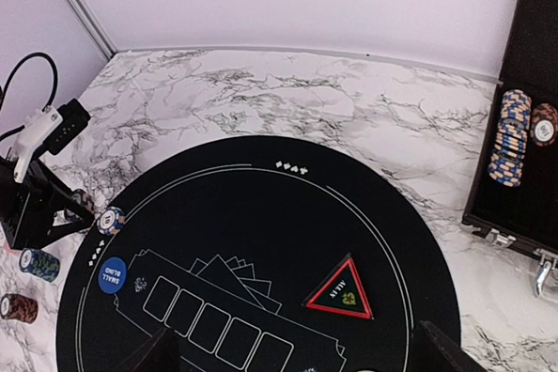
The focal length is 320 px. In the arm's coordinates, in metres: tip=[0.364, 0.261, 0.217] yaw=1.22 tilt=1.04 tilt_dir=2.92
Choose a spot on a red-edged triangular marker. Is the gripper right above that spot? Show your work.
Red-edged triangular marker: at (339, 293)
Going straight down, the gripper lands at: (341, 359)
Error right in the picture ≈ 0.001 m
Error up in the picture ≈ 0.063 m
Picture right, in the arm's axes = (cos(yaw), sin(yaw)) = (cos(1.22), sin(1.22)) = (0.344, 0.939)
Picture up, in the arm's axes = (-sin(yaw), cos(yaw)) = (-0.939, 0.344)
Move = error right × picture right + error up × picture up = 0.001 × (0.344, 0.939) + 0.063 × (-0.939, 0.344) = (-0.059, 0.023) m
New position = tip + move = (0.364, 0.261) + (-0.059, 0.023) = (0.305, 0.284) m
Length of the move = √((-0.059)² + 0.023²) = 0.063 m
Lined up (within 0.02 m)? 0.063 ≥ 0.02, so no
